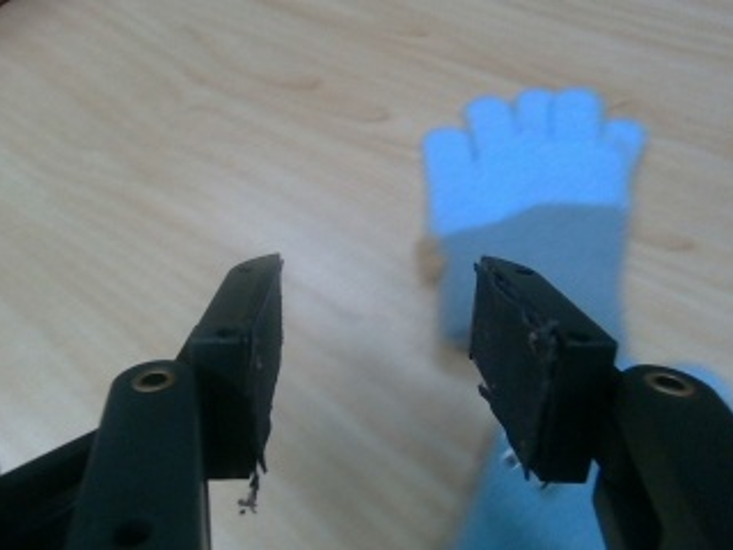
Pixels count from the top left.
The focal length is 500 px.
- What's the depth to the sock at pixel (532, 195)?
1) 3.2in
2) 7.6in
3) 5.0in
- 2
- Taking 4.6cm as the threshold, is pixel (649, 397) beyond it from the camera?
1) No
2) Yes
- 2
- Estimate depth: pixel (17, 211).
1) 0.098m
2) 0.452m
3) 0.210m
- 3
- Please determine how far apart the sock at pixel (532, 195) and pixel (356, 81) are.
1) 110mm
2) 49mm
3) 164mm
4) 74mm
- 1
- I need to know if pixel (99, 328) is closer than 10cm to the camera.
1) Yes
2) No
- 2
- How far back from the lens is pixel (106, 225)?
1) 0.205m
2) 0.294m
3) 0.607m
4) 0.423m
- 1
